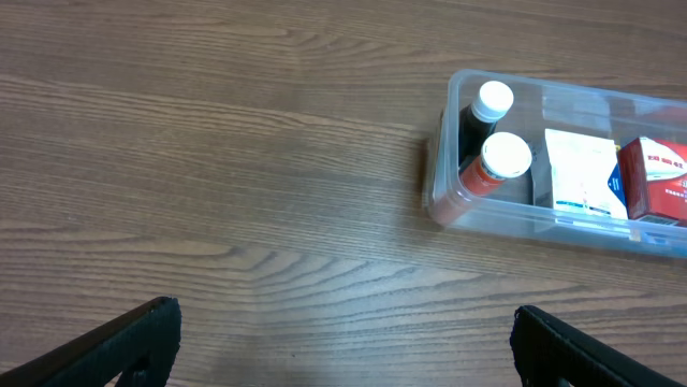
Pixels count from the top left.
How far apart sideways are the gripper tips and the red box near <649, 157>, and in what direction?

30.4cm right.

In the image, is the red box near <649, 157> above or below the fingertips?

Above.

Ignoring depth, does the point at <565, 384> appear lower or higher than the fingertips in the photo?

Lower.

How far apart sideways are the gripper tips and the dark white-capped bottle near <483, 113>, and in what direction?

11.7cm right.

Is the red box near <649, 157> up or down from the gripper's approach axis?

Down.

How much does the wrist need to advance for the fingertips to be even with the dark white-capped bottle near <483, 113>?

22.4cm.

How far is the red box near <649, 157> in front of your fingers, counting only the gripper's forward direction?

25.5cm.

